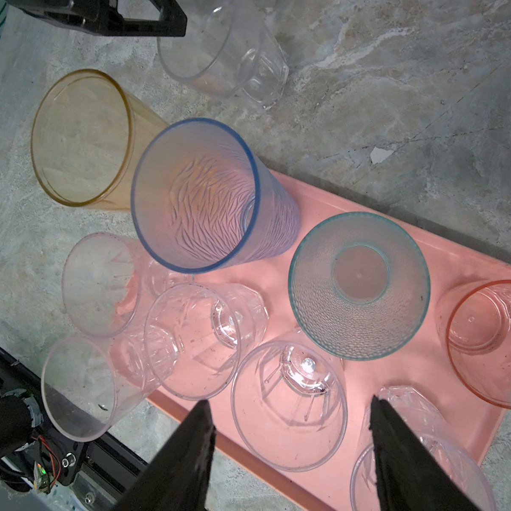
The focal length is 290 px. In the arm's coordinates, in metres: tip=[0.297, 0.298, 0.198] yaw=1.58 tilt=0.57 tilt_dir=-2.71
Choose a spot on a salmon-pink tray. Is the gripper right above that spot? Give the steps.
Salmon-pink tray: pixel (317, 488)
Spot straight below the gripper: (320, 352)
Error right in the image ≈ -0.020 m
Error up in the image ≈ -0.158 m
Image right, in the arm's axes = (cos(yaw), sin(yaw)) = (cos(1.58), sin(1.58)) = (-0.009, 1.000)
Image up, in the arm's axes = (-sin(yaw), cos(yaw)) = (-1.000, -0.009)
Move = error right · image right + error up · image up = -0.020 · (-0.009, 1.000) + (-0.158) · (-1.000, -0.009) = (0.158, -0.019) m
Goal = tip + move = (0.297, 0.298) + (0.158, -0.019) = (0.455, 0.279) m
Distance to move = √(0.158² + (-0.019)²) = 0.159 m
Lined up (within 0.02 m)? 0.159 ≥ 0.02, so no
